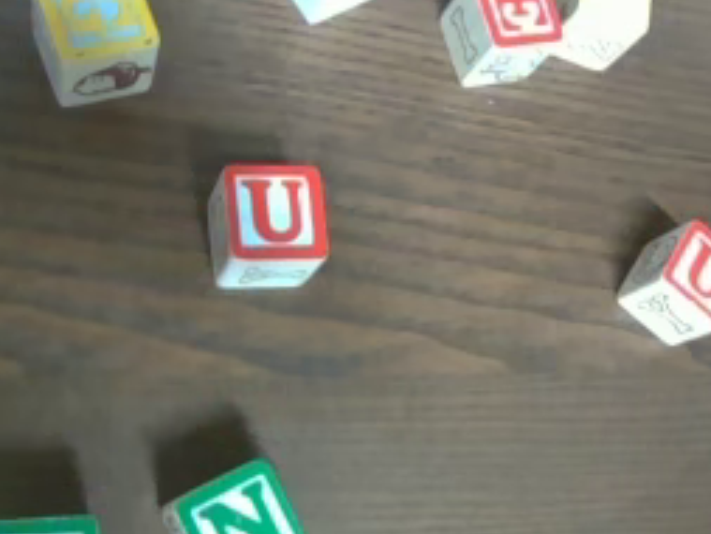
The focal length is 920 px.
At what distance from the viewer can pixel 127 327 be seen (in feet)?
0.939

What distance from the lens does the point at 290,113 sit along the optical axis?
1.069 feet

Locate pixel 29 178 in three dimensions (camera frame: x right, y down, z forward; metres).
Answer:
(-0.101, -0.027, 0.291)

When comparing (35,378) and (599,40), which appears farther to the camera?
(599,40)

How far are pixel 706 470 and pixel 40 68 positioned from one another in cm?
27.4

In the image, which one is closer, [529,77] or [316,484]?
[316,484]

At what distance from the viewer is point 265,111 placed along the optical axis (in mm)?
324

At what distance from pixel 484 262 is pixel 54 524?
0.173m

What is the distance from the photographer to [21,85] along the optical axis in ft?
0.982

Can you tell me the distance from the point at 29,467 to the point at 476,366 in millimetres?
150

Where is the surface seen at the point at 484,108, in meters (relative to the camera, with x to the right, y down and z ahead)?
(0.049, -0.059, 0.352)

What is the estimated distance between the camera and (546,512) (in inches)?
12.23

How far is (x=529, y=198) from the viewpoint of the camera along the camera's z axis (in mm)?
347

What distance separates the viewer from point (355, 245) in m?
0.319

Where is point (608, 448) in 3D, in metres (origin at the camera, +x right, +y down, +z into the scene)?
(0.092, 0.066, 0.326)

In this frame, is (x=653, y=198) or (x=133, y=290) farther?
(x=653, y=198)

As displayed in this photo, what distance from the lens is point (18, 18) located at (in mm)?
306

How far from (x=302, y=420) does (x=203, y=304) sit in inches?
1.92

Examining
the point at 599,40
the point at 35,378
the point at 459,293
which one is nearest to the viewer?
the point at 35,378

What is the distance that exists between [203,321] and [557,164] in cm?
15.2

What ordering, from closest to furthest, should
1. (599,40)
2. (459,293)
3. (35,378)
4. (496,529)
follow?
(35,378)
(496,529)
(459,293)
(599,40)

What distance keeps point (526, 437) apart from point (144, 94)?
0.175 metres

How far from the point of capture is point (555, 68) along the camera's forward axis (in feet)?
1.210
